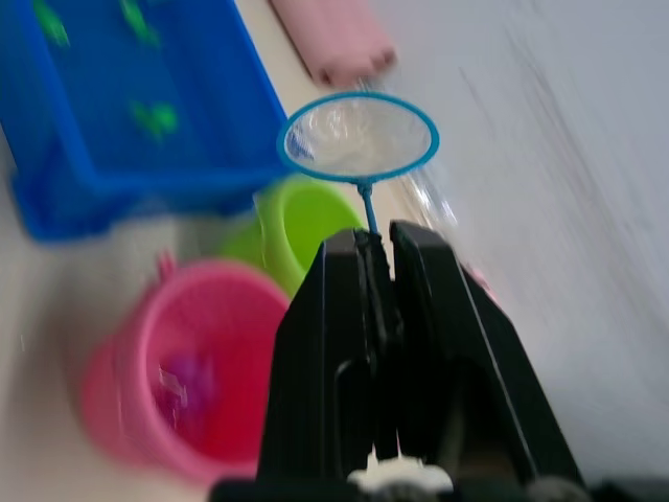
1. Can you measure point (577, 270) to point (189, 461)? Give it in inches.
About 29 in apart.
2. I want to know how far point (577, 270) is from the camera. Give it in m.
Roughly 0.72 m from the viewpoint.
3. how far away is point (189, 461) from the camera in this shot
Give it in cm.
The camera is 16 cm from point (189, 461).
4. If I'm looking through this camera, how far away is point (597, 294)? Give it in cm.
It's about 72 cm away.
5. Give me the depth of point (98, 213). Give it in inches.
The depth is 10 in.
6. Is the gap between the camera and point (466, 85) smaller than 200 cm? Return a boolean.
true
